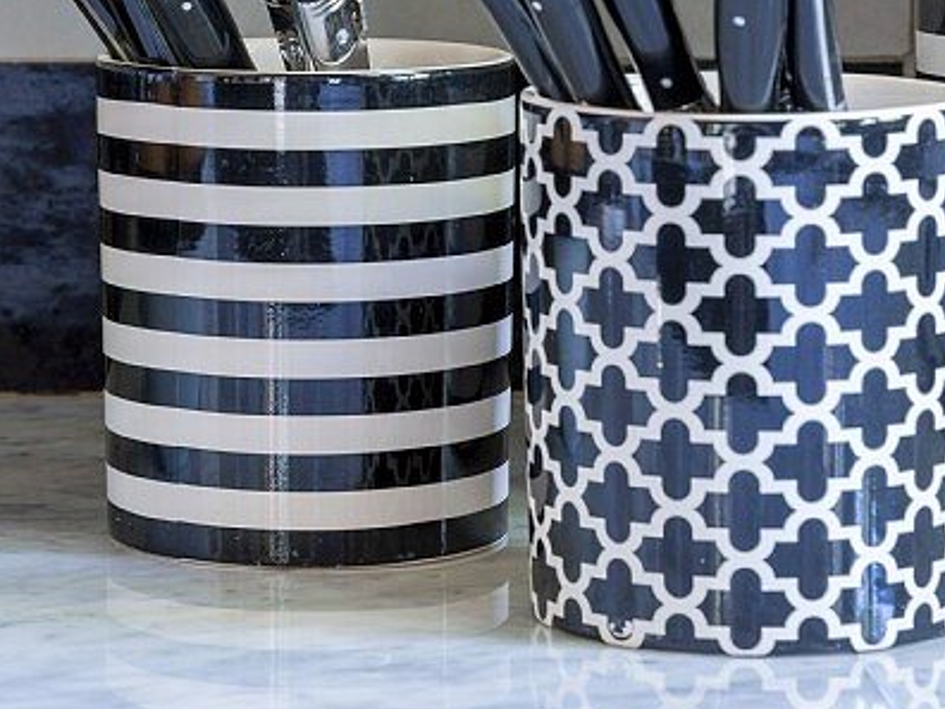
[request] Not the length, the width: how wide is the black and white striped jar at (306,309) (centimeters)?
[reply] 10.1 centimeters
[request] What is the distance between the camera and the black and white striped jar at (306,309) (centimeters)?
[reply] 100.9 centimeters
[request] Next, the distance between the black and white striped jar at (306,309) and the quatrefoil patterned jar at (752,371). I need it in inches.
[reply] 5.0 inches
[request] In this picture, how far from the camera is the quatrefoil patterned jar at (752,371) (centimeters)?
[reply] 93.1 centimeters
